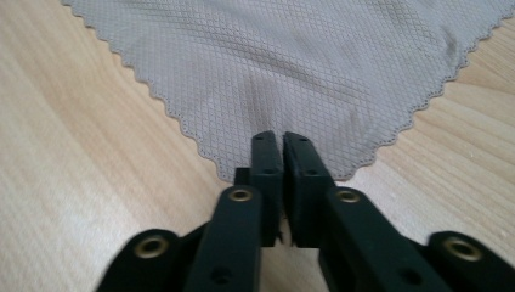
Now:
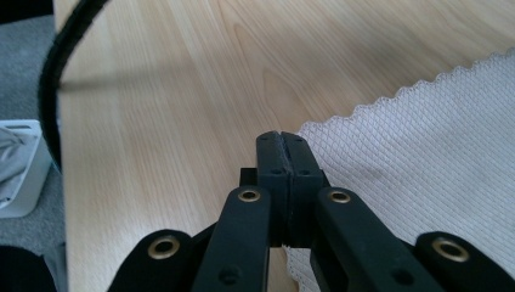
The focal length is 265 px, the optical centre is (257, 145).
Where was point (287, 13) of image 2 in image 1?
out of view
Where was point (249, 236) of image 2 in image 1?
on the gripper
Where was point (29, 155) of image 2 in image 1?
out of view
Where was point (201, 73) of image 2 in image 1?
out of view
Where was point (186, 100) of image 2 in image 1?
out of view
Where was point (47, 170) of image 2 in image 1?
out of view
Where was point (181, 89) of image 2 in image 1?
out of view
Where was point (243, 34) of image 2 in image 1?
out of view
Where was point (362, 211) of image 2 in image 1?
on the gripper
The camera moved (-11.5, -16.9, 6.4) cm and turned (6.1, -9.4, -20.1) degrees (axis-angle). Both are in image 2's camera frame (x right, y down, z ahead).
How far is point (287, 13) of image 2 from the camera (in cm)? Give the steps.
In image 1: out of view, so can't triangulate
Depth by eye ≈ 23.4 cm
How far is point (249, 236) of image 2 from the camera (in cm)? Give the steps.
In image 1: it moves with the camera, so can't triangulate
Depth by eye ≈ 5.8 cm
